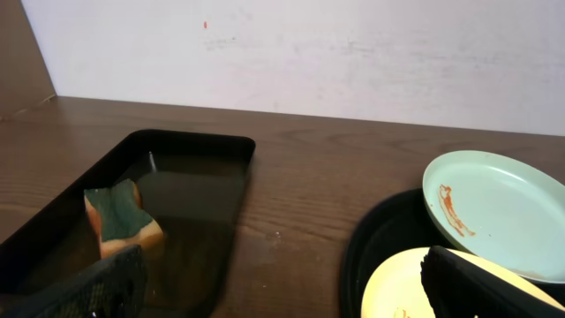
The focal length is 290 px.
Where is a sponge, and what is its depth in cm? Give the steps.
Location: (124, 226)
Edge pixels: (92, 225), (145, 212)
Size in pixels = sqrt((145 - 92)^2 + (225 - 212)^2) = 55 px
Physical size ≈ 6.1 cm
Distance = focal length * physical size / size in pixels = 290 * 6.1 / 55 = 32.2 cm
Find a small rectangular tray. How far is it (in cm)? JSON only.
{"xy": [187, 167], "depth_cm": 42.4}
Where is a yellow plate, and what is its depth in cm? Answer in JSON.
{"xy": [395, 299], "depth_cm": 25.7}
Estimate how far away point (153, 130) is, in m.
0.433
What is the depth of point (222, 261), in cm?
28.1
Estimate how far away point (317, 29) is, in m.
0.517
